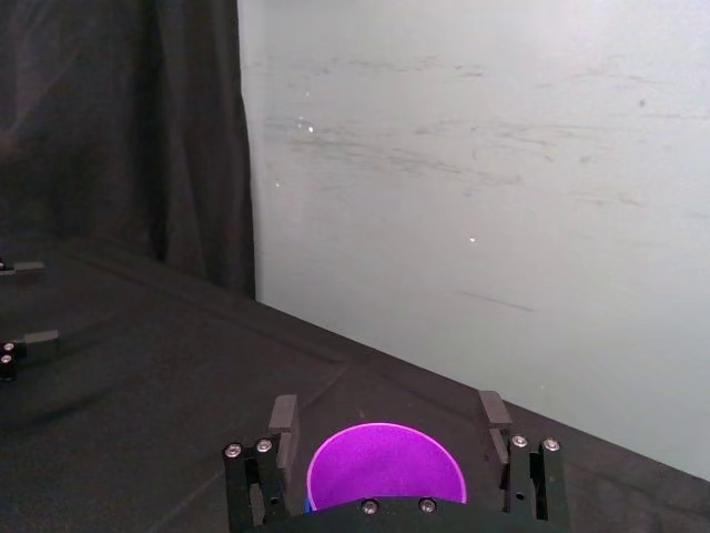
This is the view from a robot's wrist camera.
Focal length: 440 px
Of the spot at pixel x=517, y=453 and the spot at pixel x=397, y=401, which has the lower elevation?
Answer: spot at pixel x=397, y=401
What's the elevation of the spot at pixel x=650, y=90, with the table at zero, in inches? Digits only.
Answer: 10.4
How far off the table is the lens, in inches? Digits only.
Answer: 9.8
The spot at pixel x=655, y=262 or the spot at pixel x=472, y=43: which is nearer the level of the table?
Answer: spot at pixel x=655, y=262
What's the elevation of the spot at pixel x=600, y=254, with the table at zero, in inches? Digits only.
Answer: 2.5
